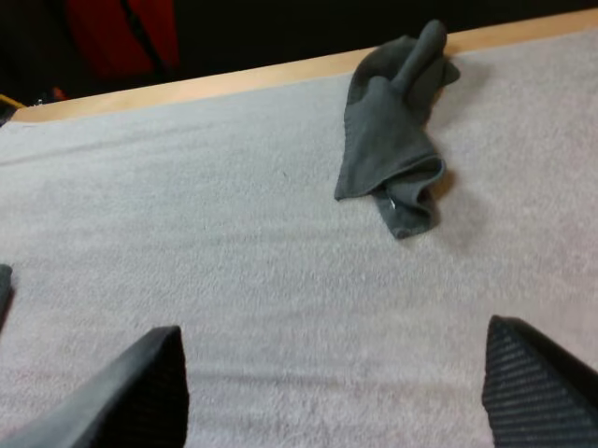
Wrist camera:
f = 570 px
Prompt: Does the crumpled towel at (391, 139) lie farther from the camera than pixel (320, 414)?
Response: yes

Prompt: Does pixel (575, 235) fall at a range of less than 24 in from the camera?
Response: yes

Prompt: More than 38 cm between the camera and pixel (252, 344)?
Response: yes

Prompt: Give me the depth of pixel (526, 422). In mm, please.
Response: approx. 100 mm

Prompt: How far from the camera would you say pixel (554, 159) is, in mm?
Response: approx. 551 mm

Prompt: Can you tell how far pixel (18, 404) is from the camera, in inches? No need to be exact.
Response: approx. 24 in

